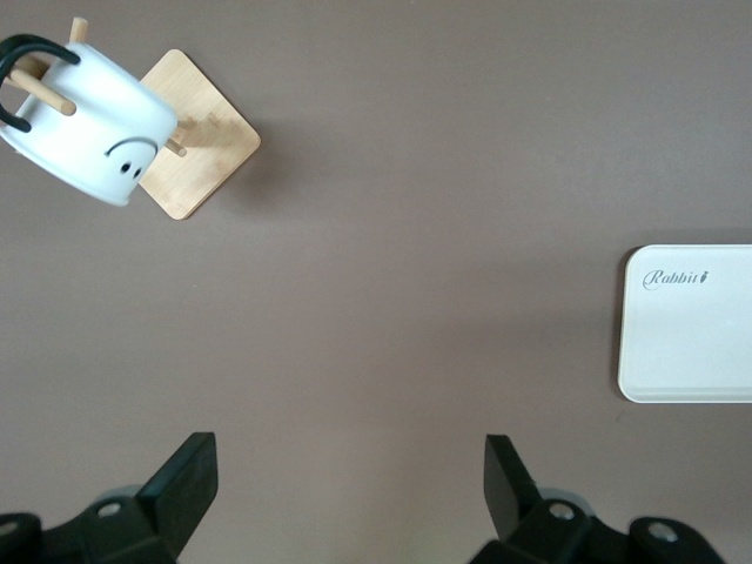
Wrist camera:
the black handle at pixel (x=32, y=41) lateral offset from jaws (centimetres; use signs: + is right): -21.2
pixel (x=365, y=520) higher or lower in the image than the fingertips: lower
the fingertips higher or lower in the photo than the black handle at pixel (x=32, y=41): lower
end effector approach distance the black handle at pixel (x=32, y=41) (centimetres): 14.3
